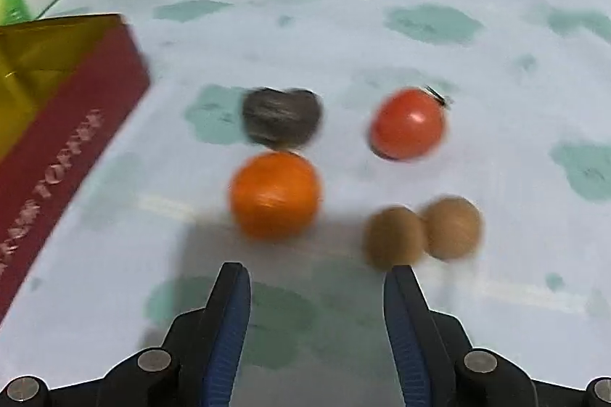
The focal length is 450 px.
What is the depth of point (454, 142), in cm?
21.2
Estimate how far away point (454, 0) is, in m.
0.30
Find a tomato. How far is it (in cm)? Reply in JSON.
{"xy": [408, 124], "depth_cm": 19.4}
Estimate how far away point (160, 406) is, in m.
0.07
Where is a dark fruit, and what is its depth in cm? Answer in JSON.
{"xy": [281, 117], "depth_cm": 20.1}
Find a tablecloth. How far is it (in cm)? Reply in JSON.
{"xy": [603, 75], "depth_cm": 23.3}
